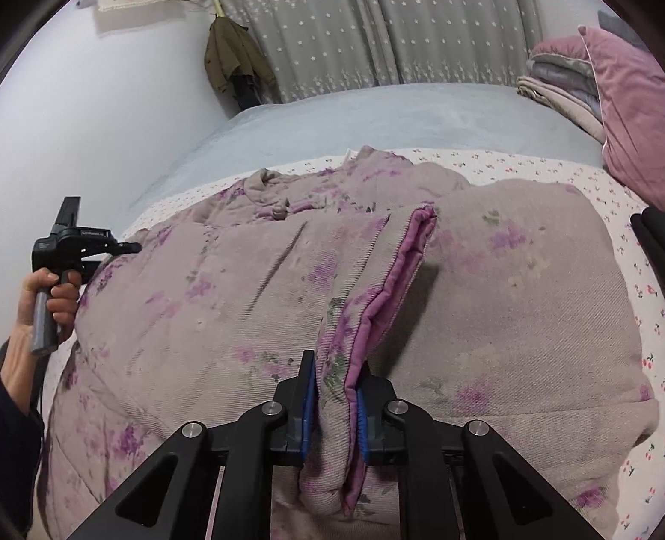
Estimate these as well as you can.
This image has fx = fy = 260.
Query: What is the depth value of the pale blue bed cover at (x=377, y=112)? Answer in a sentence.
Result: I'd estimate 528 millimetres.
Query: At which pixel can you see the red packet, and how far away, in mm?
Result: I'd need a view that shows the red packet, and this one doesn't.
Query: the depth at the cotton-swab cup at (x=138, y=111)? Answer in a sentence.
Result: I'd need a view that shows the cotton-swab cup, and this one doesn't.
